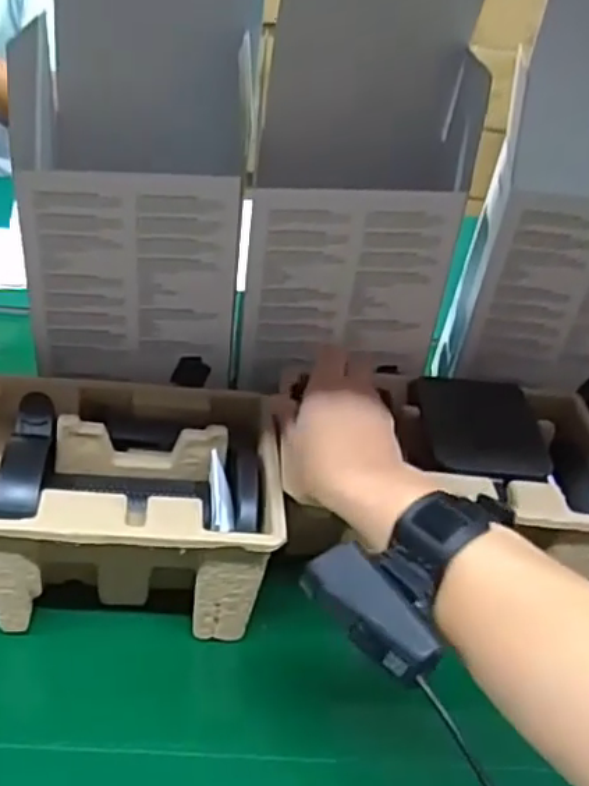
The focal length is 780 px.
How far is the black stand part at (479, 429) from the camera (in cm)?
54.0
